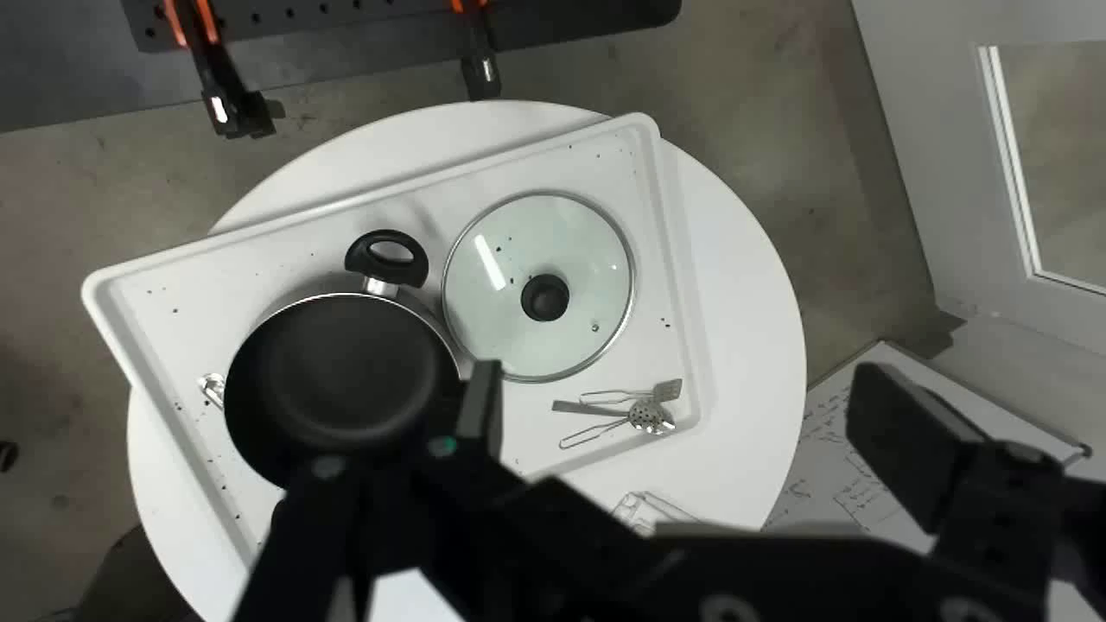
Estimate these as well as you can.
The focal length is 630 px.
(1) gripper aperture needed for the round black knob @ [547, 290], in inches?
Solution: 2.3 inches
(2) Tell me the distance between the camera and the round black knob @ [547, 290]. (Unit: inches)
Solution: 29.9 inches
